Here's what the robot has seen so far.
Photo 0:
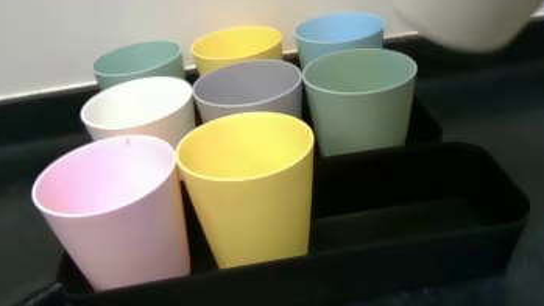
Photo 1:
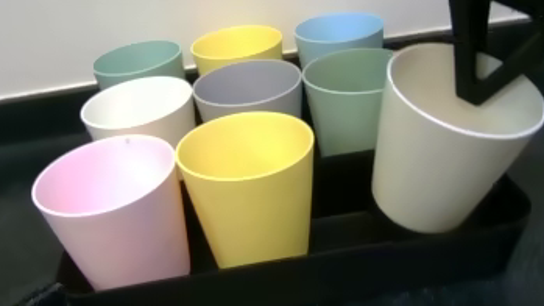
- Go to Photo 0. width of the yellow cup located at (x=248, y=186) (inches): 2.6
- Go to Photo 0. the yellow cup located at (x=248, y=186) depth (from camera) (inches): 9.9
